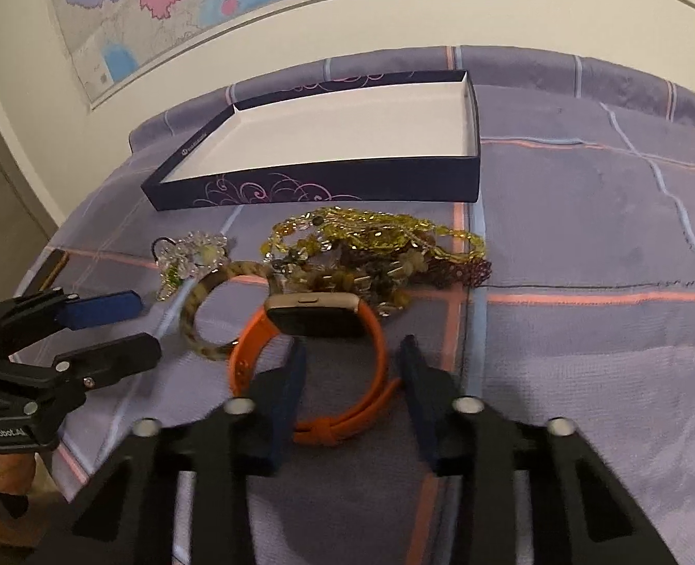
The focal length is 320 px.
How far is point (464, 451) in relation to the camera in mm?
67

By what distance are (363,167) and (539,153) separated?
140mm

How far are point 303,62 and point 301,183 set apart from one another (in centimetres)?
30.6

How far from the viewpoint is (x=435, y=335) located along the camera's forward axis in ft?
0.429

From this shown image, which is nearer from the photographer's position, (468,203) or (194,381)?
(194,381)

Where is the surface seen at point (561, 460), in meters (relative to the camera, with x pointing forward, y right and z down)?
(0.053, 0.050, 0.043)

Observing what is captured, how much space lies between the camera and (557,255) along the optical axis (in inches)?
5.43

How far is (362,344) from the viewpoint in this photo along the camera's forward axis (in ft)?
0.450

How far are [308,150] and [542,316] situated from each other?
0.231 meters

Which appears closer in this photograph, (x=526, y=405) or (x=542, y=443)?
(x=542, y=443)

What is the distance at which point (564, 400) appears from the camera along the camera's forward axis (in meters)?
0.096

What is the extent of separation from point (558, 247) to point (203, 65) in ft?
1.842

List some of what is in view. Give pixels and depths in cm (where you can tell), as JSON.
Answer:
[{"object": "orange smartwatch", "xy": [312, 326], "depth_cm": 13.7}, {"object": "mottled bangle", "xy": [204, 294]}, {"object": "dark shallow box", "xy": [318, 186], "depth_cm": 20.1}]

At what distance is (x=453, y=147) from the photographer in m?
0.219

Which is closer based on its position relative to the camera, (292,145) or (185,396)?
(185,396)

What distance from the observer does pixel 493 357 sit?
11.7cm

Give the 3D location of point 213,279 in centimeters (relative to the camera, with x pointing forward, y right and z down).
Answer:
(18.3, -8.2, -0.1)

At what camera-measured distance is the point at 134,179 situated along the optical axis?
0.362 metres
